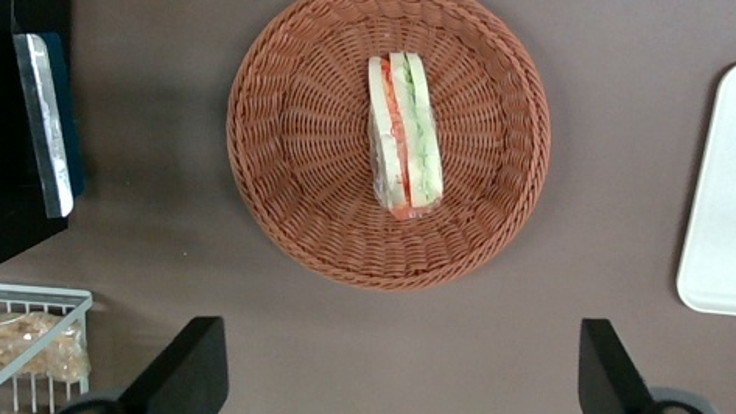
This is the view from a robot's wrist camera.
> Distance the end effector must still advance to draw level with the round reddish-brown basket at (x=294, y=204)? Measure in centimeters.
41.8
> In gripper-forward terms, how far away is the sandwich at (x=403, y=137) from the tips? Measure in centimeters.
34.7
> Quick one: is the sandwich at (x=403, y=137) leftward of the tool tip? Answer yes or no.
Yes.
> In this picture, the round reddish-brown basket at (x=294, y=204) is left of the gripper or right?
left
